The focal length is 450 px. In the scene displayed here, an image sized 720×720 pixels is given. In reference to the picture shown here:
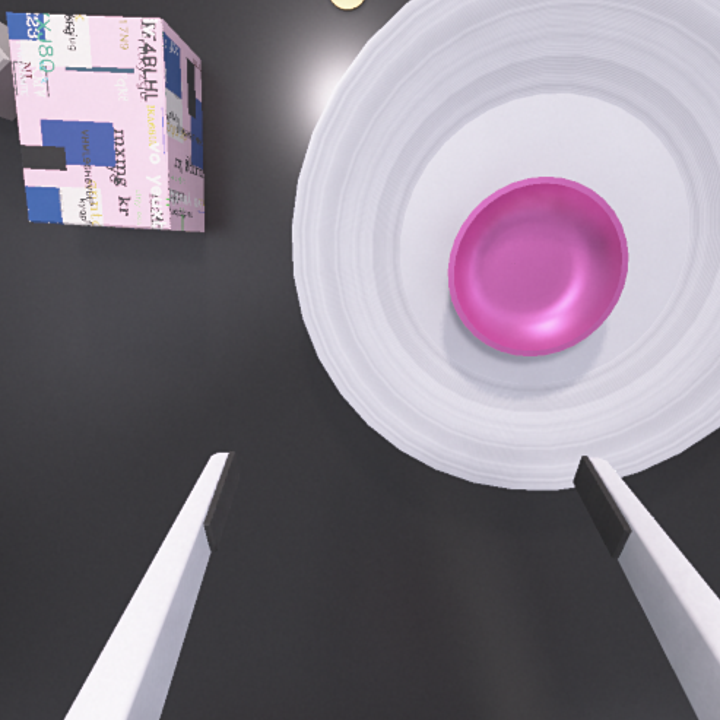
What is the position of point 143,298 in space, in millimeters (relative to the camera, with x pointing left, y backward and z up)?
(122, -253, 35)

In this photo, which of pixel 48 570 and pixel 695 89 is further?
pixel 48 570

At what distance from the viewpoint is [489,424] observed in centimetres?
25.3

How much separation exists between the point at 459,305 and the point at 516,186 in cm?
6.1

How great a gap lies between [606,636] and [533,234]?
262 mm

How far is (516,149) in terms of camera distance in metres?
0.225

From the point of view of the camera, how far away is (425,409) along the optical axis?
0.249 m

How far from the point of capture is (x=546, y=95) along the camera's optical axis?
0.716 feet

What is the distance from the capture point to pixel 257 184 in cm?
23.6

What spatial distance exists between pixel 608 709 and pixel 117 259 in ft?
1.395

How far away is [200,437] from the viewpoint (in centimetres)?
27.3

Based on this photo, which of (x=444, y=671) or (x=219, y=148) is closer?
(x=219, y=148)

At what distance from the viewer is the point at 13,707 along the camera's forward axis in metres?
0.330

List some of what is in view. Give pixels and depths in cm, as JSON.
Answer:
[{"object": "plate", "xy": [498, 108], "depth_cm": 22.0}, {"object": "bowl", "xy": [538, 266], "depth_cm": 23.4}, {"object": "box", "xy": [108, 121], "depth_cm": 19.0}]

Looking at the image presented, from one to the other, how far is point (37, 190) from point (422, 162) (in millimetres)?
179

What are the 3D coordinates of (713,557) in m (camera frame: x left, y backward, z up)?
(-0.216, -0.283, -0.120)

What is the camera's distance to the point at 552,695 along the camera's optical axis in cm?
31.3
